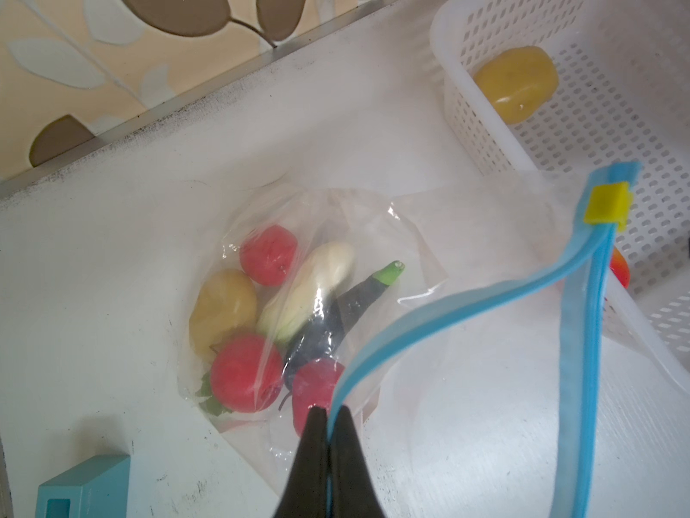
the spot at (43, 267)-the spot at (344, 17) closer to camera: The spot at (43, 267)
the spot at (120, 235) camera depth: 34 centimetres
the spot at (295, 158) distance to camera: 35 centimetres
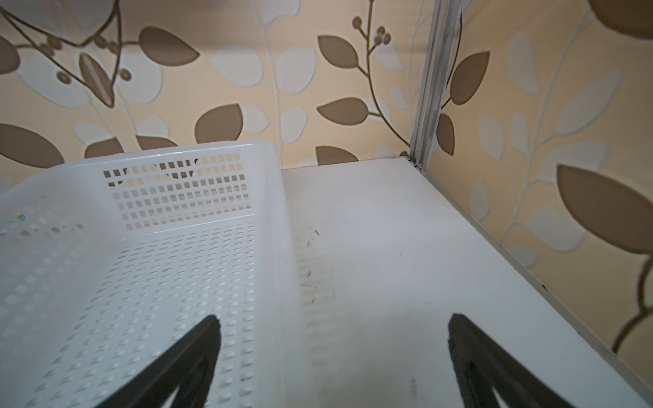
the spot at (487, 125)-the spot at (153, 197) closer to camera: The spot at (153, 197)
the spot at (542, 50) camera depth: 28 centimetres
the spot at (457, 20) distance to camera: 40 centimetres
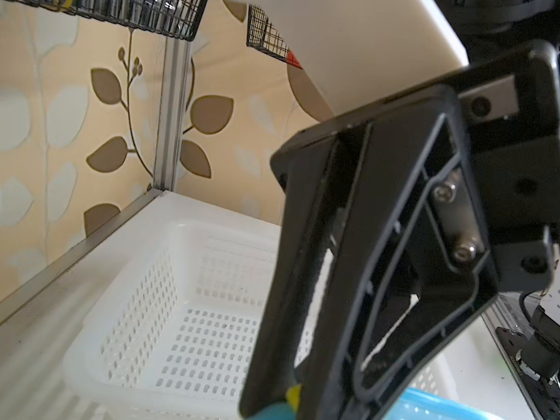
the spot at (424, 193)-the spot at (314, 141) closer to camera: The spot at (424, 193)
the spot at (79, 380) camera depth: 27 centimetres
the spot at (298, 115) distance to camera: 77 centimetres
